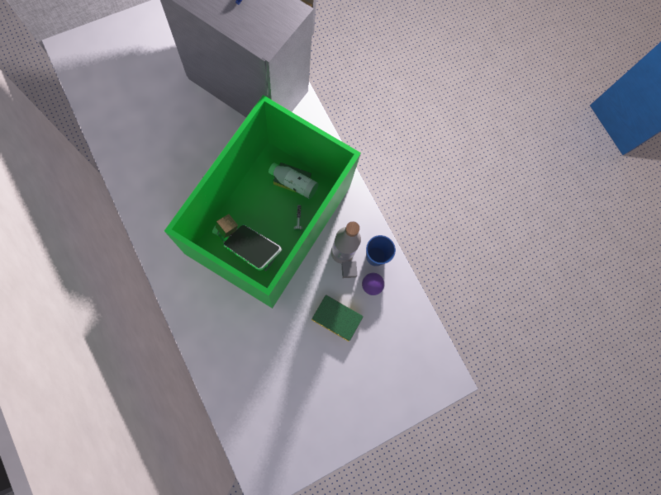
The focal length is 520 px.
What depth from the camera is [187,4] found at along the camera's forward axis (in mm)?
1083

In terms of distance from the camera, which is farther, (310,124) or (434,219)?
(434,219)

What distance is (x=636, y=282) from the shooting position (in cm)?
229.2

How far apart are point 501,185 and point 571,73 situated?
0.712 meters

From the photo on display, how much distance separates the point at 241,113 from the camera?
1.389 m

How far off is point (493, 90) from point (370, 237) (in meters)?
1.500

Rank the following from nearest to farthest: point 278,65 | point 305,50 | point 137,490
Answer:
point 137,490
point 278,65
point 305,50

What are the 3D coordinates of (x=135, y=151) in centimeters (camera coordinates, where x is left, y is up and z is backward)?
(51.1, 25.2, -134.9)

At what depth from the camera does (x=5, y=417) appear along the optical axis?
2.228 feet

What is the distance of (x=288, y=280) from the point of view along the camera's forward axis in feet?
4.122

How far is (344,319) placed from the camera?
1.259 metres

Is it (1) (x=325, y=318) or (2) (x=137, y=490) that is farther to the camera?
(1) (x=325, y=318)

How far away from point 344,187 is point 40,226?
697 millimetres

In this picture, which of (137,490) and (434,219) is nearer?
(137,490)

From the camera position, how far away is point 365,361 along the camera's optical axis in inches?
49.84

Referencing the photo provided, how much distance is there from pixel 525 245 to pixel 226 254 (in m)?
1.505

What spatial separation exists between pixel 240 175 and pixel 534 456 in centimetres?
166.0

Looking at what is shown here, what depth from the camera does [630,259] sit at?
231.5 centimetres

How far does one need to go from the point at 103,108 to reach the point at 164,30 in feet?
0.928

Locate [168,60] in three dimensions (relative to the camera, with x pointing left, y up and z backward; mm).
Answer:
(446, 514, -1418)

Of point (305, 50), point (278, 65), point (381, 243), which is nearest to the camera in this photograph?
point (278, 65)

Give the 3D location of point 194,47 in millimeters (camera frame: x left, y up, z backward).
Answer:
(319, 471, -1214)

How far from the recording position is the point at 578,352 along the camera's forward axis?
2.197m
